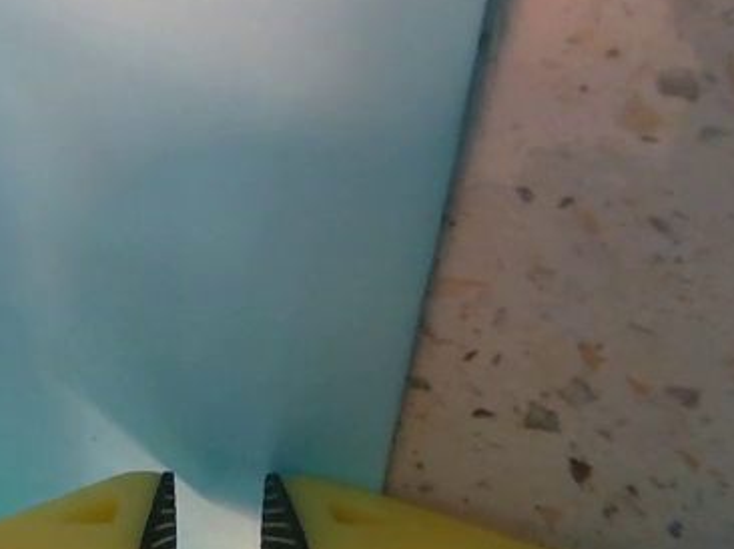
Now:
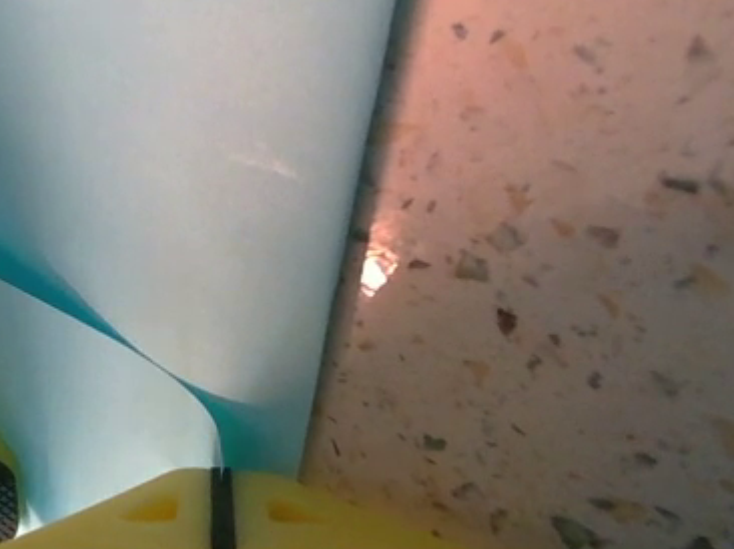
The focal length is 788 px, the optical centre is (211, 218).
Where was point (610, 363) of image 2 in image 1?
[691, 514]
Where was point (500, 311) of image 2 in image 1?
[573, 461]
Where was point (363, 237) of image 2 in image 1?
[422, 384]
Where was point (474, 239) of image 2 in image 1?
[544, 392]
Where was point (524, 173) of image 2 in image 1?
[596, 332]
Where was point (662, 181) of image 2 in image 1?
out of view
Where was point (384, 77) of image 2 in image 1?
[443, 233]
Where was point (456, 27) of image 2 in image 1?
[521, 190]
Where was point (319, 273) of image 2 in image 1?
[374, 416]
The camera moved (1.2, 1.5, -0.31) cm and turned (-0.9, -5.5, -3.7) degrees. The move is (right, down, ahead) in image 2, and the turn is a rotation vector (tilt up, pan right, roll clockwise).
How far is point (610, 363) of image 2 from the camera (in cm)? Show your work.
In image 1: (691, 514)
Lens distortion: small
Corrected for the turn = (691, 514) rotated by (0.9, 5.5, 3.7) degrees = (776, 553)
Parallax in y = 553 - 363 = 190 px
Pixels from centre = 553 - 218 = 335 px
Depth = (focal length × move down - pixels from centre × move ahead) / parallax = (788 × 1.5 - 335 × (-0.31)) / 190 = (1182 - (-103.85)) / 190 = 1285.85 / 190 = 6.8 cm
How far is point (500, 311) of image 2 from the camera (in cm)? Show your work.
In image 1: (573, 461)
Lens distortion: small
Corrected for the turn = (573, 461) rotated by (0.9, 5.5, 3.7) degrees = (650, 486)
Parallax in y = 486 - 311 = 175 px
Pixels from centre = 486 - 218 = 268 px
Depth = (focal length × move down - pixels from centre × move ahead) / parallax = (788 × 1.5 - 268 × (-0.31)) / 175 = (1182 - (-83.08)) / 175 = 1265.08 / 175 = 7.2 cm
